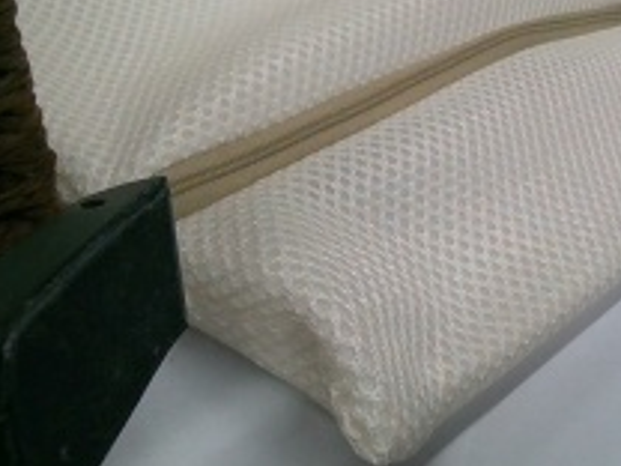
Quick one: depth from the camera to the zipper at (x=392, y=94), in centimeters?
The zipper at (x=392, y=94) sits about 20.0 cm away.
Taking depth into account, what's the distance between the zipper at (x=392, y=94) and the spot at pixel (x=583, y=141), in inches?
About 2.5 in, straight-line.
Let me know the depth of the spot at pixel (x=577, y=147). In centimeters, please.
Depth: 19.8 cm.
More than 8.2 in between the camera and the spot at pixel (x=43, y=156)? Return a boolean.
False
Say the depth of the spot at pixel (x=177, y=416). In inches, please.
That's 5.4 in.
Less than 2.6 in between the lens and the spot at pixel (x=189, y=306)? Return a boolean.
False
